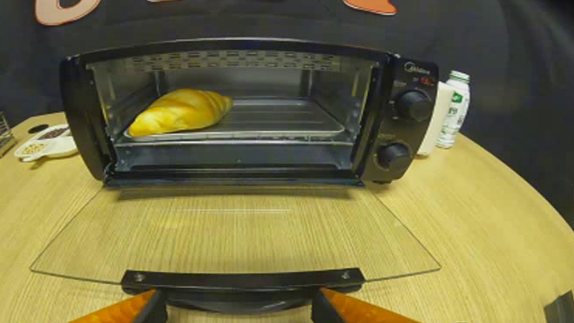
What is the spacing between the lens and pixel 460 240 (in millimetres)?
283

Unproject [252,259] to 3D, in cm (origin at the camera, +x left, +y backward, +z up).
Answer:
(2.9, -23.8, -9.9)

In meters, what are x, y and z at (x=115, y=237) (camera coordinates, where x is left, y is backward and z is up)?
(0.171, -0.239, -0.084)

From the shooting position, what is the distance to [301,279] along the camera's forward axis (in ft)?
0.570

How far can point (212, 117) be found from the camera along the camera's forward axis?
1.070ft

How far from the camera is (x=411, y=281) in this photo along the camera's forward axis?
22.6cm

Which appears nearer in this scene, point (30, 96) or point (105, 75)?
point (105, 75)

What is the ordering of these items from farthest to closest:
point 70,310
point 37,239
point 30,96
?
point 30,96 → point 37,239 → point 70,310

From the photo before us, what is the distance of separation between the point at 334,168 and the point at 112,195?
0.275 meters

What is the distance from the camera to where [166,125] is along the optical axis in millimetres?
293

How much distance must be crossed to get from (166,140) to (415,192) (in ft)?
1.078

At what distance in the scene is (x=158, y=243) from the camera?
0.790ft

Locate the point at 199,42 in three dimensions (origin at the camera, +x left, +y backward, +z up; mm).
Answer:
(76, -240, 133)

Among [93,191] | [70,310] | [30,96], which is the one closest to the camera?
[70,310]

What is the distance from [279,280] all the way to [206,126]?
0.735ft

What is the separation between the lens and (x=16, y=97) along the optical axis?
743 mm

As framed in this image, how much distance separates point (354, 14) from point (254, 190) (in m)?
0.815

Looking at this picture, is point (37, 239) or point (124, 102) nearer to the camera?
point (37, 239)

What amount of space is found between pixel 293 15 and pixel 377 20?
0.282 meters

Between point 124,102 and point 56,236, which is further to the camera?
point 124,102

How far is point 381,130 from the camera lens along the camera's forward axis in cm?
30.1

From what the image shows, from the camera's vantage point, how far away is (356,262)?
24.4cm

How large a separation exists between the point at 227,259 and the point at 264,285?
80 mm
